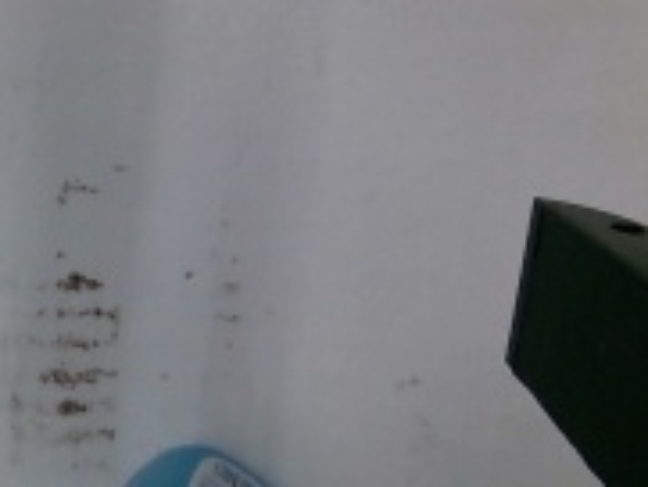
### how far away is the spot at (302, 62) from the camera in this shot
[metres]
0.268 m

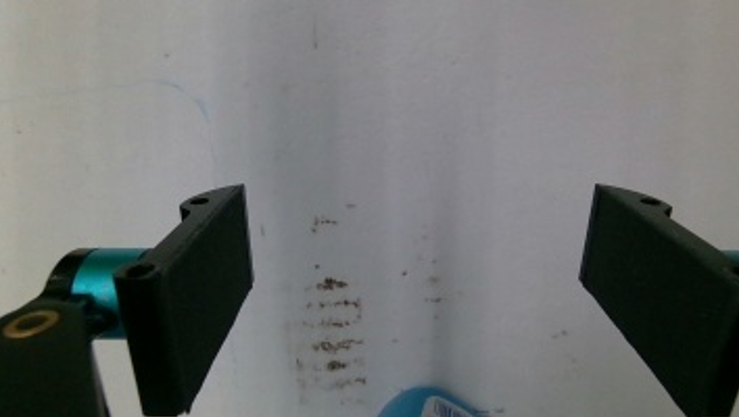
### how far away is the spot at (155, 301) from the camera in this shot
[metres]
0.069 m

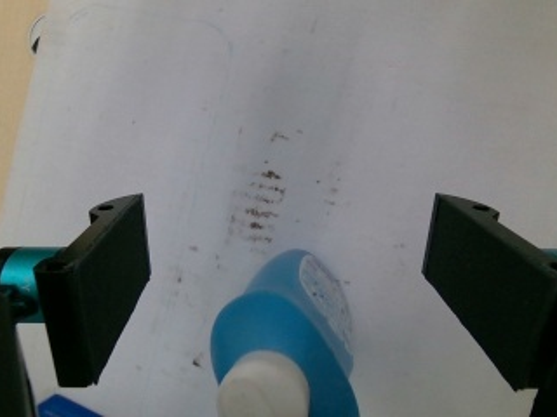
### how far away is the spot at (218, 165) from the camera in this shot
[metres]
0.333 m

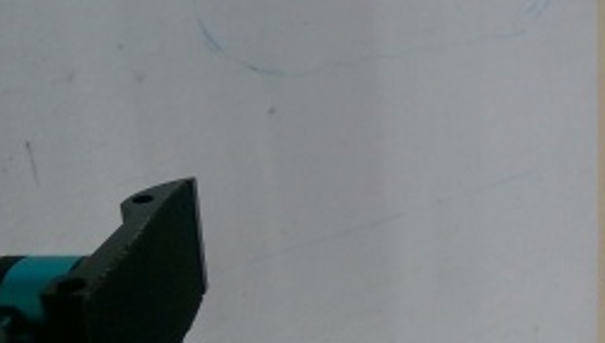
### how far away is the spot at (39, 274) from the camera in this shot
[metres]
0.078 m

